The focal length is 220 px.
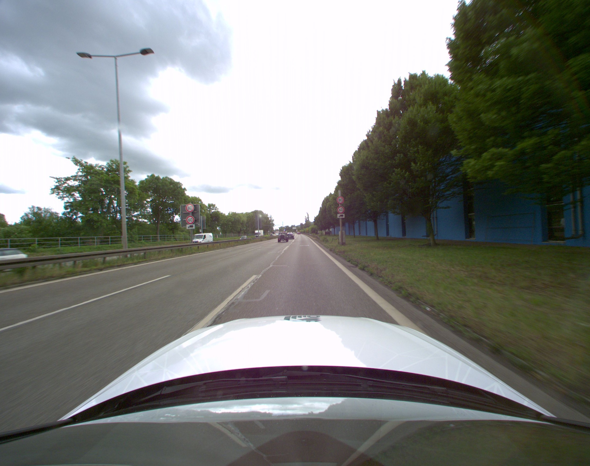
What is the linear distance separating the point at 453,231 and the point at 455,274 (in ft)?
64.5

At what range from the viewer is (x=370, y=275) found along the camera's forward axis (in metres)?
8.12

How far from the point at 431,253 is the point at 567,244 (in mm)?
8734

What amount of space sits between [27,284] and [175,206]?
40.0 metres

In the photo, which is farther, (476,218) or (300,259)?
(476,218)

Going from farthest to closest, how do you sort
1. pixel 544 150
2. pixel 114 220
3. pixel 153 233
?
pixel 153 233 > pixel 114 220 > pixel 544 150

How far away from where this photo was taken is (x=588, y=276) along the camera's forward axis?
5.47 meters

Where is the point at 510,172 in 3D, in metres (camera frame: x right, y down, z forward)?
(6.99, -1.93, 7.31)

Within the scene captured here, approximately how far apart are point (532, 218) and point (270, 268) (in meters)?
17.5

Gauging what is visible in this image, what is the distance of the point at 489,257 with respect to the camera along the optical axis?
9392 millimetres

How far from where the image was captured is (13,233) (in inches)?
916

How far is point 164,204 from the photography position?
42.3 metres

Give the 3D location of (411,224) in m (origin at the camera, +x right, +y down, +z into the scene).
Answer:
(15.66, -0.97, 30.67)

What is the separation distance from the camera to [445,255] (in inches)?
406

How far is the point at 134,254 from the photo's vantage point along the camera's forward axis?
13.6 meters

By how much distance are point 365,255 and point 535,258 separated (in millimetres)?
6730

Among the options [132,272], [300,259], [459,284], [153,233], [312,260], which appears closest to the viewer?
[459,284]

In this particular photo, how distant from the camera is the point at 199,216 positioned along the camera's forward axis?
20.1 metres

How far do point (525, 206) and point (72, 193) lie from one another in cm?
4961

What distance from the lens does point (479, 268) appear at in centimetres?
723

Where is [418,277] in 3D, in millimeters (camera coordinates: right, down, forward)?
(3538, 1319, 6518)

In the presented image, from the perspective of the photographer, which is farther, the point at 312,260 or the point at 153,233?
the point at 153,233
